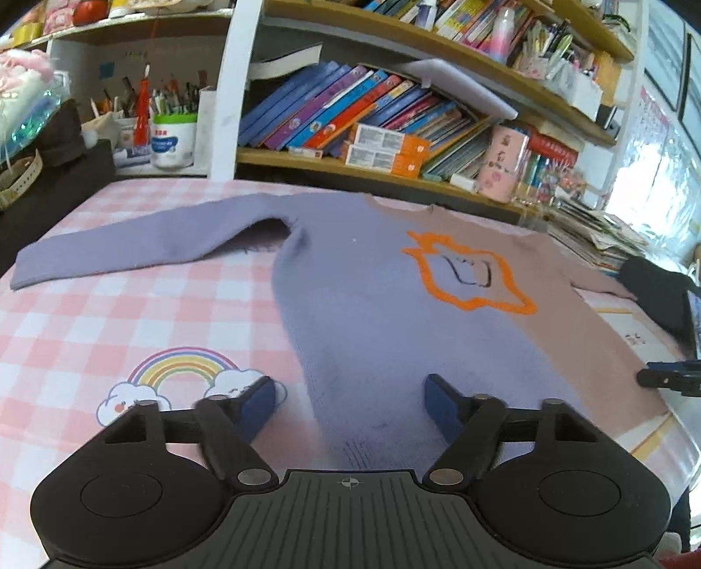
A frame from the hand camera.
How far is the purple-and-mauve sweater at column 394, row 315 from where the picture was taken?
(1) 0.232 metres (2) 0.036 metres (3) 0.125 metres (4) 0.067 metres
1
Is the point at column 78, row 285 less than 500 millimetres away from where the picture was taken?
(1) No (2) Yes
2
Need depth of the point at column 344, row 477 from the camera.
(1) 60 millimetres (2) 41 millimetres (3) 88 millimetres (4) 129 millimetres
1
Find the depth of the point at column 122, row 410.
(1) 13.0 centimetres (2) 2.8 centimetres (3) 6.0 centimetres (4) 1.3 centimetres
1
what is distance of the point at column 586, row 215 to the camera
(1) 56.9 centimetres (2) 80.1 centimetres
1
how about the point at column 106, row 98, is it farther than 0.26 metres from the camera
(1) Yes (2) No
1
